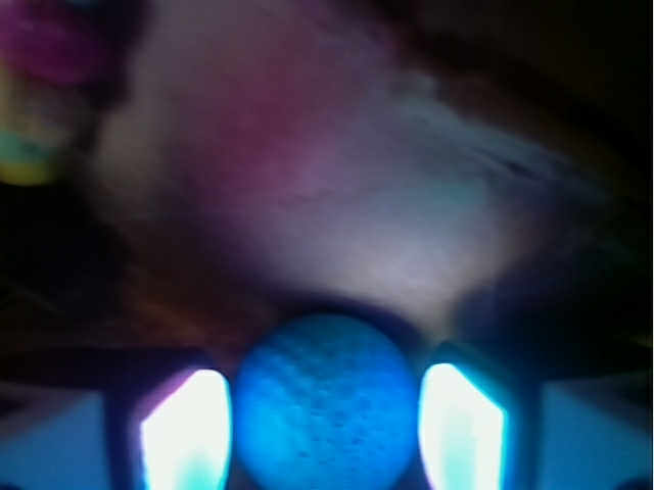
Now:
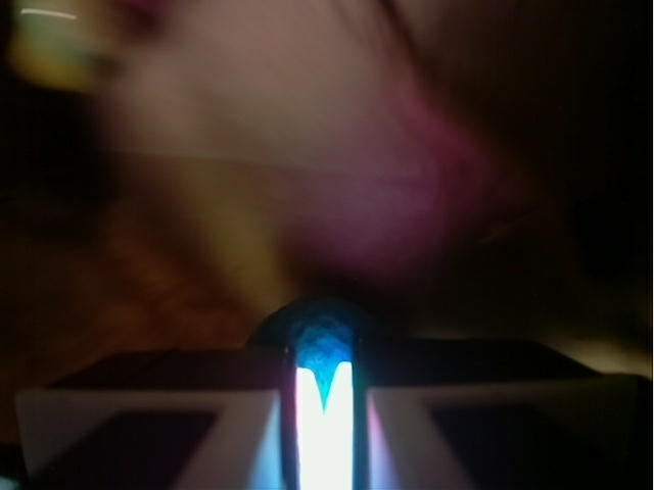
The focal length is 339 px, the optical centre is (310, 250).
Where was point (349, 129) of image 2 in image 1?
moved
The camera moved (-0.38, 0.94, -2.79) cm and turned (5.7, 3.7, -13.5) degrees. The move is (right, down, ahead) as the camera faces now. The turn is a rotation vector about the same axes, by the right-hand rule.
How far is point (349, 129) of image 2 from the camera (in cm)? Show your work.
Match in image 1: it moved, so can't triangulate
Depth by eye ~ 5.8 cm
